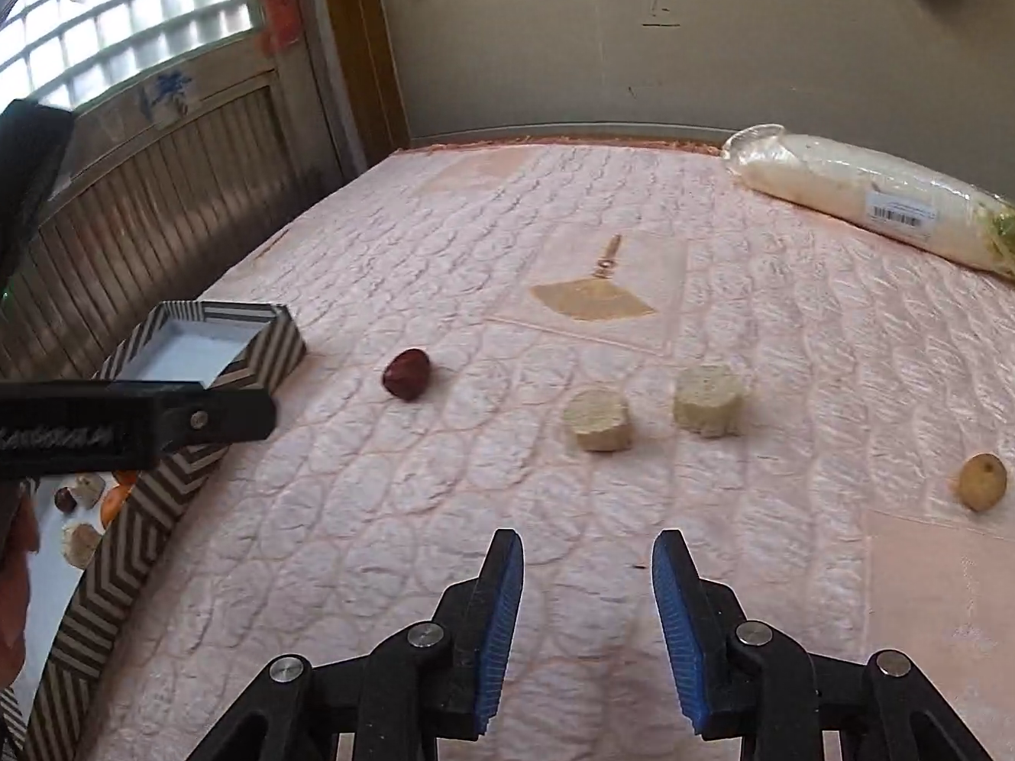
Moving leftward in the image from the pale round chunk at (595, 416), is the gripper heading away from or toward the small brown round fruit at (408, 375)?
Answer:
toward
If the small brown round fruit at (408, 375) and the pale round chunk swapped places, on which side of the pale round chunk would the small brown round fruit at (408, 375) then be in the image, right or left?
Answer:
right
